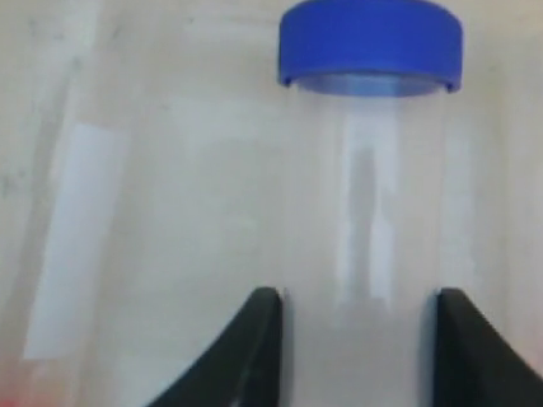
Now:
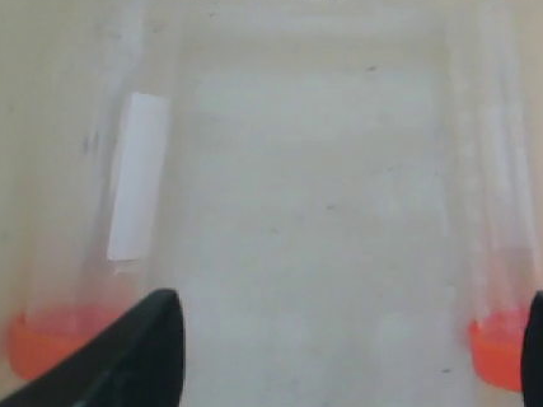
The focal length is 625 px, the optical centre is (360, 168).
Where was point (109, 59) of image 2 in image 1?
[46, 69]
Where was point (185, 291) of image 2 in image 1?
[132, 393]
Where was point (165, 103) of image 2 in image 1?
[121, 133]
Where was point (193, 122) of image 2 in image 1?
[158, 161]
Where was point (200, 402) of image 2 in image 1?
out of view
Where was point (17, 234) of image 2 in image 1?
out of view
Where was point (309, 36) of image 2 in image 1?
hidden
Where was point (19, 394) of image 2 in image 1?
on the gripper
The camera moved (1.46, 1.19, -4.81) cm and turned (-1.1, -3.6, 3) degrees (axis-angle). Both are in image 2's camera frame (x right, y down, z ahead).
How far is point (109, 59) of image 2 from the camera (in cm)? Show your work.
Match in image 1: (46, 69)
Lens distortion: small
With the camera's turn undone = (46, 69) rotated by (1.1, 3.6, -3) degrees = (88, 75)
Disparity in x = 88 - 109 = -21 px
Pixels from centre = 88 - 360 = -272 px
Depth = (focal length * move right - pixels from centre * move ahead) / disparity = (625 * 1.46 - (-272) * (-4.81)) / (-21) = (912.5 - 1308.32) / (-21) = -395.82 / (-21) = 18.8 cm
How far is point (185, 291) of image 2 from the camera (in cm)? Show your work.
Match in image 1: (132, 393)
Lens distortion: small
With the camera's turn undone = (132, 393) rotated by (1.1, 3.6, -3) degrees = (188, 386)
Disparity in y = 386 - 291 = 95 px
Pixels from centre = 386 - 168 = 218 px
Depth = (focal length * move down - pixels from centre * move ahead) / disparity = (625 * 1.19 - 218 * (-4.81)) / 95 = (743.75 - (-1048.58)) / 95 = 1792.33 / 95 = 18.9 cm
